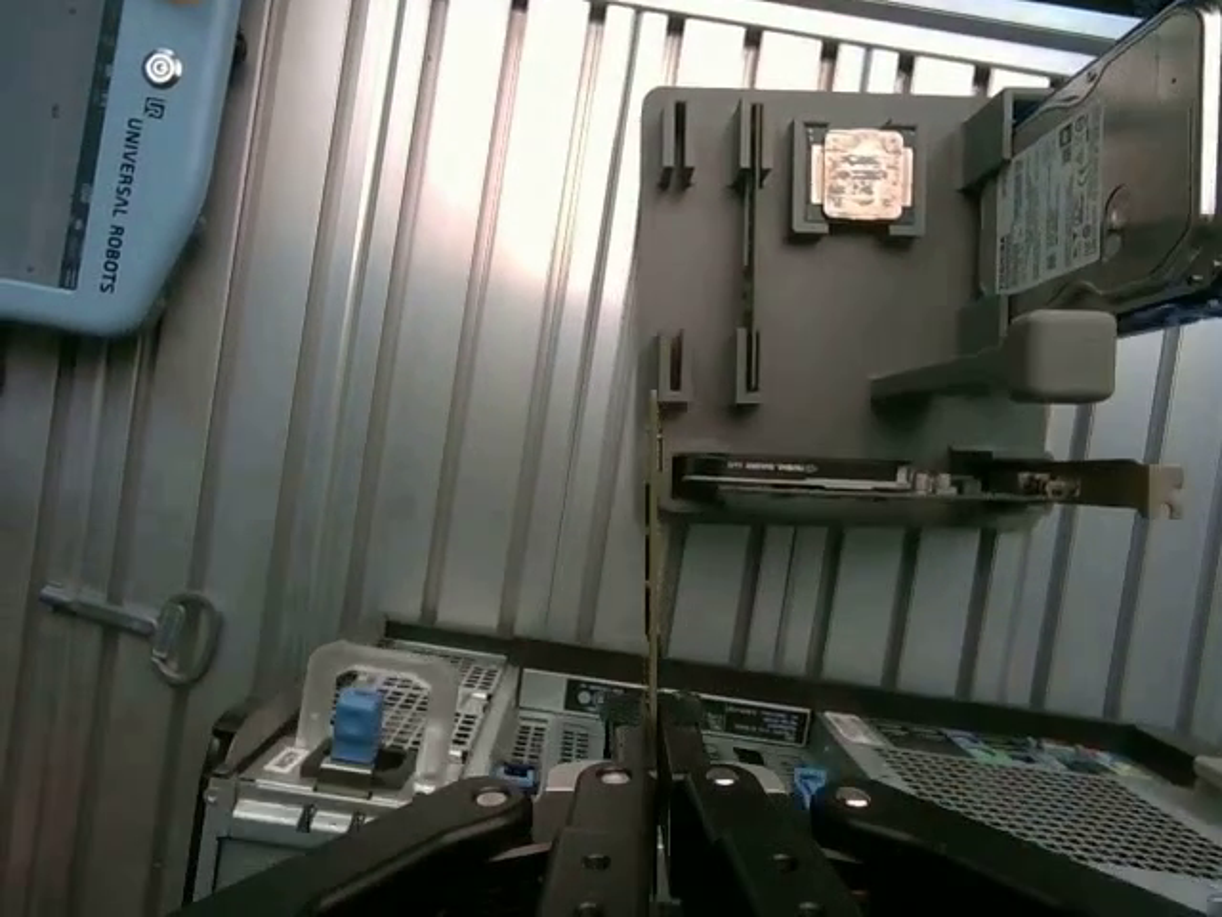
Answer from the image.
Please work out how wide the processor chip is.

Best guess: 1.9 inches.

